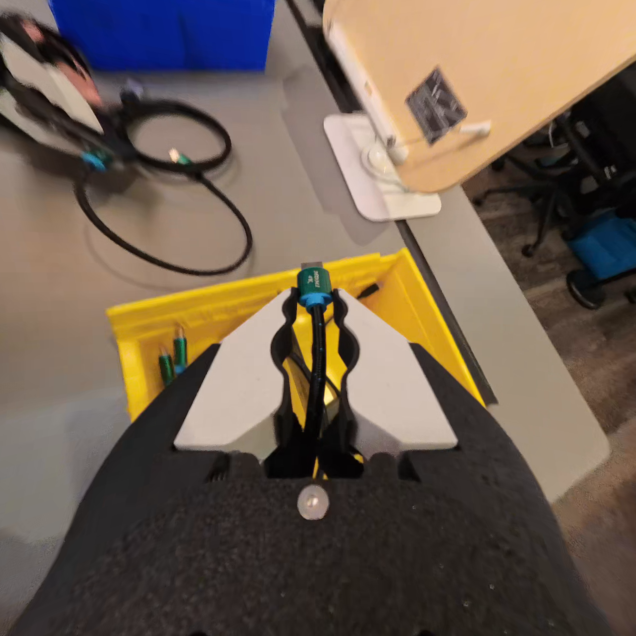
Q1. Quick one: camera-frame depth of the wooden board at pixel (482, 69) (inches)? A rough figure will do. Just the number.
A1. 10

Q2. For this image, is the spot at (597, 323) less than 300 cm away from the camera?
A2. Yes.

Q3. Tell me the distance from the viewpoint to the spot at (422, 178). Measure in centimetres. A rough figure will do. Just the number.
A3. 30

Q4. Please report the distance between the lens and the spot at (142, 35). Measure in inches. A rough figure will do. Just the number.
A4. 15

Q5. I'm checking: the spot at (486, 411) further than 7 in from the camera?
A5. No.

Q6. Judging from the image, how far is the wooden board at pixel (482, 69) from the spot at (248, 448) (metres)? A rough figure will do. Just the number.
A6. 0.37

